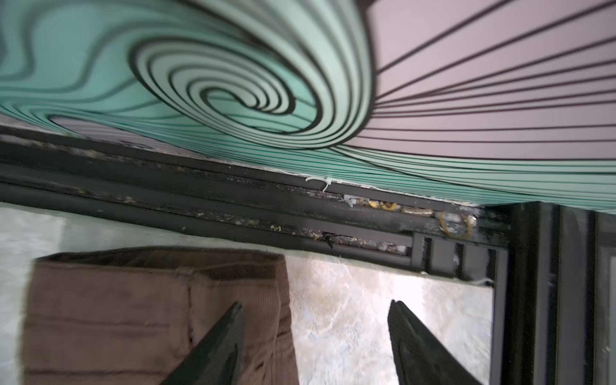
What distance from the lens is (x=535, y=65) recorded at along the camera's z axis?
0.064 meters

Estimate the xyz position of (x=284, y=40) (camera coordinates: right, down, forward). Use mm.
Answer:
(-10, -46, 71)

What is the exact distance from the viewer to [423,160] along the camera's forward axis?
0.476 ft

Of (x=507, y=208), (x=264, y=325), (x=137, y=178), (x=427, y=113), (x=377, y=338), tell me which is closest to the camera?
(x=427, y=113)

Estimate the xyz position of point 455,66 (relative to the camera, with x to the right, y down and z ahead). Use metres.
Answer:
(0.045, -0.037, 0.069)

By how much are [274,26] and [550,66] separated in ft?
0.274

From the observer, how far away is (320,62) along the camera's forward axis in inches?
3.05

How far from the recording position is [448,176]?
16.5 centimetres

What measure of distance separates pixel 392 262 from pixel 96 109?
261mm

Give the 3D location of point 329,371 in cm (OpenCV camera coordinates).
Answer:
(1.1, 13.5, 17.1)

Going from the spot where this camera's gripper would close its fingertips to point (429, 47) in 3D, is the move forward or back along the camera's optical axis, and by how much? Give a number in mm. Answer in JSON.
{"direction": "back", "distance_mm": 29}

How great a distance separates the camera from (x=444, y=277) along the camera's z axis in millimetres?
195

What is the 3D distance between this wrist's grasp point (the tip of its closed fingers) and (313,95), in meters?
0.090

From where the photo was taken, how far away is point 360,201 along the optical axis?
0.239 m

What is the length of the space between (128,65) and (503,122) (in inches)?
6.61

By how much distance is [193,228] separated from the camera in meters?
0.202

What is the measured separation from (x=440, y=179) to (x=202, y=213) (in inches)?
8.56

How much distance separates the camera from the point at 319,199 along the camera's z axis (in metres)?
0.236

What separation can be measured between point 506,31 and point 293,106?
0.080 m

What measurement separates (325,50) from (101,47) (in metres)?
0.094

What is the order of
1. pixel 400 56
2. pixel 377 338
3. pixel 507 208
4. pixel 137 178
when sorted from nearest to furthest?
1. pixel 400 56
2. pixel 377 338
3. pixel 507 208
4. pixel 137 178

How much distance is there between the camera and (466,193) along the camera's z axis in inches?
7.81

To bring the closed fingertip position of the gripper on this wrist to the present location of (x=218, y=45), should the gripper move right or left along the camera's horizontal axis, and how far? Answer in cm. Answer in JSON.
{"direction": "left", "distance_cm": 3.4}

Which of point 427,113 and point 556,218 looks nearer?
point 427,113

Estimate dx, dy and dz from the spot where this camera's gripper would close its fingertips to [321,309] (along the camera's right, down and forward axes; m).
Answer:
(0.006, 0.041, 0.082)

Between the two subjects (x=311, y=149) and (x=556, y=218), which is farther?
(x=556, y=218)
